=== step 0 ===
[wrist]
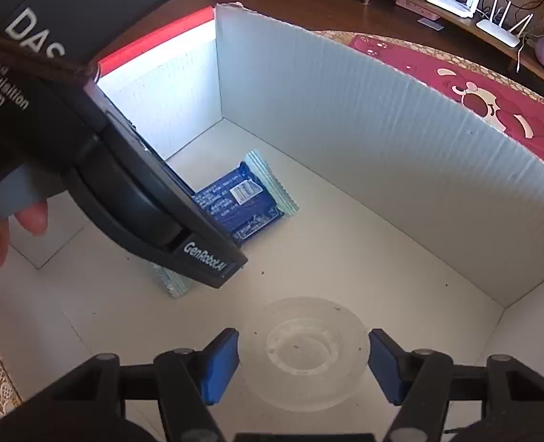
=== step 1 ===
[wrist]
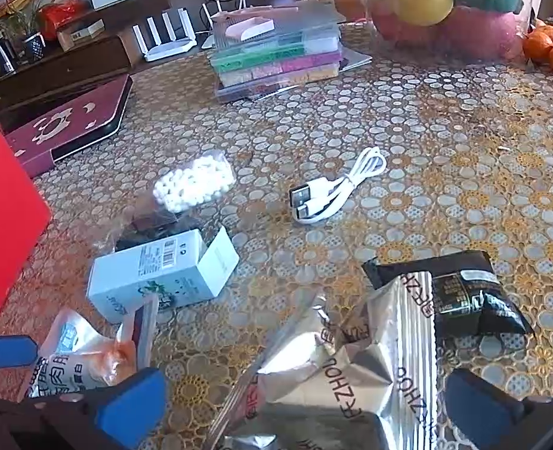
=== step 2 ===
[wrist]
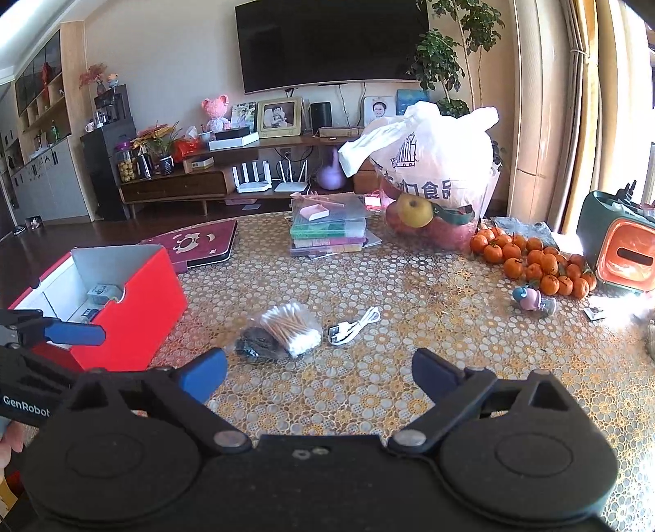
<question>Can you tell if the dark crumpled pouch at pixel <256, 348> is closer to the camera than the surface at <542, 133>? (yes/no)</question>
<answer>Yes</answer>
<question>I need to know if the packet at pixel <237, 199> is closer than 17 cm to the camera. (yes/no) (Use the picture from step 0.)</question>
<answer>No</answer>
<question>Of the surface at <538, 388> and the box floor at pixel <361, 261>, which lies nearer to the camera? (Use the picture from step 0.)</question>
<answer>The surface at <538, 388></answer>
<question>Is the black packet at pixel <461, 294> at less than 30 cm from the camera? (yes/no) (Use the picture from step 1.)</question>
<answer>Yes</answer>
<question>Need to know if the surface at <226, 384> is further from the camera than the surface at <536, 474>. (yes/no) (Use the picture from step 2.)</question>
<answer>Yes</answer>
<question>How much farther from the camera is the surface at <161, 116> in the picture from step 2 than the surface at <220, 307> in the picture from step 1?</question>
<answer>177.1 cm</answer>
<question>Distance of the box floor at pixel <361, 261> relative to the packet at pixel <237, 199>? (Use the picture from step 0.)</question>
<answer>9.0 cm</answer>
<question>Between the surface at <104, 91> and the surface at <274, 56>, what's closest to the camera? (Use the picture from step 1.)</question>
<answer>The surface at <274, 56></answer>
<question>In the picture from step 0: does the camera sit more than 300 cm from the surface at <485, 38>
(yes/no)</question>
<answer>No</answer>
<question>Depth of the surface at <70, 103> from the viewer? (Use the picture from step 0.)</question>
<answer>6.9 cm</answer>
